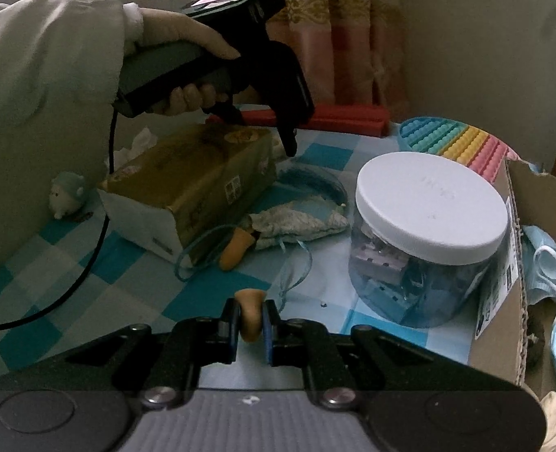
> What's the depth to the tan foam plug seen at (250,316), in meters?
0.122 meters
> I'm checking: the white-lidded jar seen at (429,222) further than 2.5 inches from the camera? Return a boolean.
True
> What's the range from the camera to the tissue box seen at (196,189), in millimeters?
197 millimeters
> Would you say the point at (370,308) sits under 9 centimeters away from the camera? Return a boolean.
False
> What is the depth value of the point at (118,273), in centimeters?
21.8 centimeters
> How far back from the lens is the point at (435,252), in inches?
5.3 inches
